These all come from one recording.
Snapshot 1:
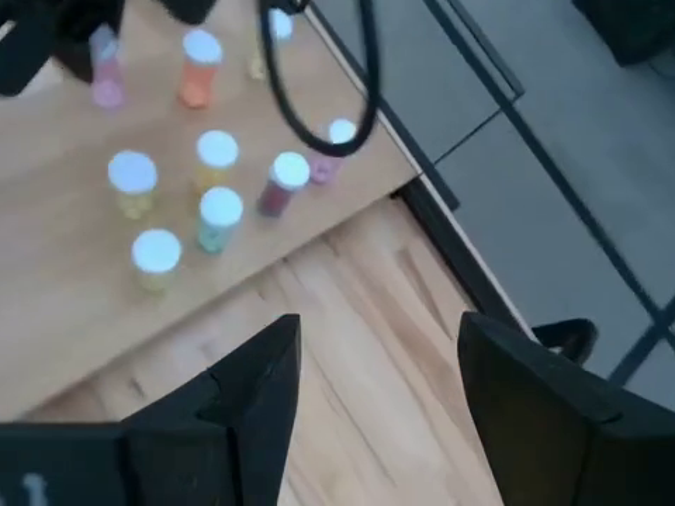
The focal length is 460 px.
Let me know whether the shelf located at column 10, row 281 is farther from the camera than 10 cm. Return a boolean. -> true
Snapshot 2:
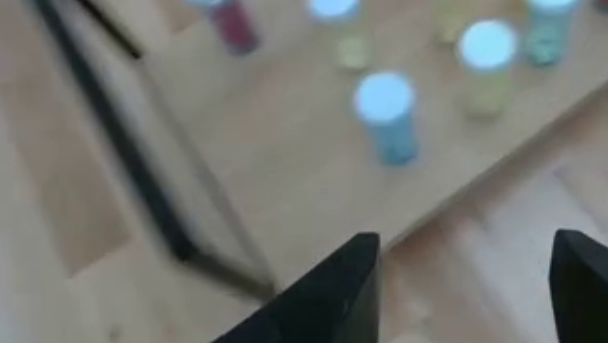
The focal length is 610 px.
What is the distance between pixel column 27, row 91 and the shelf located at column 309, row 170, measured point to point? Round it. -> approximately 25 cm
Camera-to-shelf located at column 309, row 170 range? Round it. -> approximately 35 cm
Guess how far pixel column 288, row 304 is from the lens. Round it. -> approximately 8 cm
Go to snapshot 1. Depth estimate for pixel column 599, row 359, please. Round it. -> approximately 163 cm
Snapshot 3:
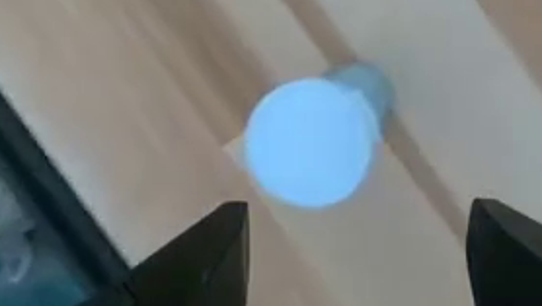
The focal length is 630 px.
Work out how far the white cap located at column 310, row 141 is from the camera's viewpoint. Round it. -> approximately 12 cm
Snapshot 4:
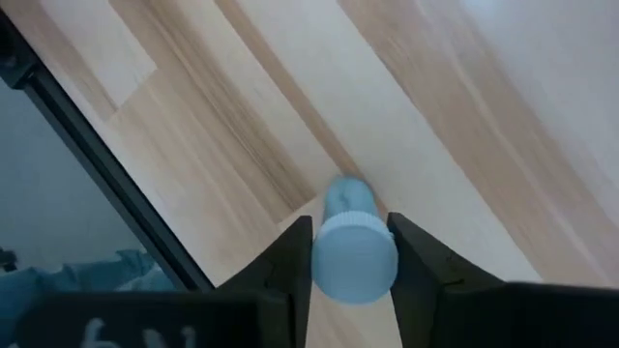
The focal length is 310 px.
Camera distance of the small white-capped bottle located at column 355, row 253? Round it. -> approximately 8 cm
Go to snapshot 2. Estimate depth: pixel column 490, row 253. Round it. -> approximately 35 cm
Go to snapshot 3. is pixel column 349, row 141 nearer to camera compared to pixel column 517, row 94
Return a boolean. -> true
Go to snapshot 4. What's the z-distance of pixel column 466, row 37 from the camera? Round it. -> approximately 13 cm
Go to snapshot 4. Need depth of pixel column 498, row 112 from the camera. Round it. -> approximately 13 cm
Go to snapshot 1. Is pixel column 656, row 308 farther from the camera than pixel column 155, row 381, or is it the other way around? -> pixel column 656, row 308
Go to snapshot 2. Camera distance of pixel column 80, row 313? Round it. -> approximately 41 cm
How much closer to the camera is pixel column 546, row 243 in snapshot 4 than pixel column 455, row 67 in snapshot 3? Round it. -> 4 cm
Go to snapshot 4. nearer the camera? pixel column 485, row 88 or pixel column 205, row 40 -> pixel column 485, row 88
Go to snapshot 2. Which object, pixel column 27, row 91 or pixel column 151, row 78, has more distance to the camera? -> pixel column 27, row 91
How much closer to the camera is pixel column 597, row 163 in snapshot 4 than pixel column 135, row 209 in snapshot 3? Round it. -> 9 cm
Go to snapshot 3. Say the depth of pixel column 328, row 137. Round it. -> approximately 12 cm
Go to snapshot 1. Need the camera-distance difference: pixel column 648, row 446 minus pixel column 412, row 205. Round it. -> approximately -43 cm
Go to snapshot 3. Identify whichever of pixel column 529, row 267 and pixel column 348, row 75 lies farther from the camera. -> pixel column 348, row 75
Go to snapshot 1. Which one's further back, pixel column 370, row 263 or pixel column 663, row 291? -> pixel column 663, row 291
